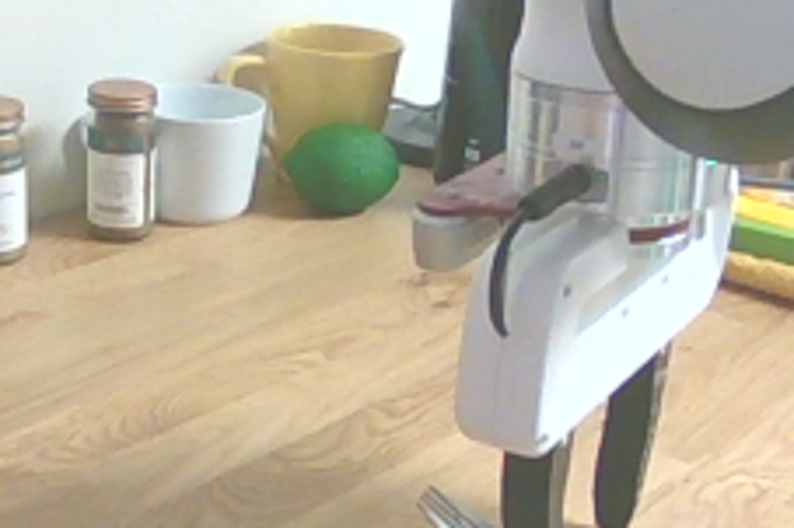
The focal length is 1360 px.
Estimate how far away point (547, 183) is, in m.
0.496
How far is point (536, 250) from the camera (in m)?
0.486
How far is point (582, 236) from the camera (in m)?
0.494
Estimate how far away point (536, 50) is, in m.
0.514
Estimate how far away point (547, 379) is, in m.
0.490
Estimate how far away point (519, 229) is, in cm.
48.1
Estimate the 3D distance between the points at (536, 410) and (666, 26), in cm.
16.0
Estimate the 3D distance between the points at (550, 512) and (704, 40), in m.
0.235
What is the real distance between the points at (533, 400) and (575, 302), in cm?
4.0
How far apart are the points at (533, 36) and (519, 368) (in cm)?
12.9
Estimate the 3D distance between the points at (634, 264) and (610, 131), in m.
0.069
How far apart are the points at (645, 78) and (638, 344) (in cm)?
19.3
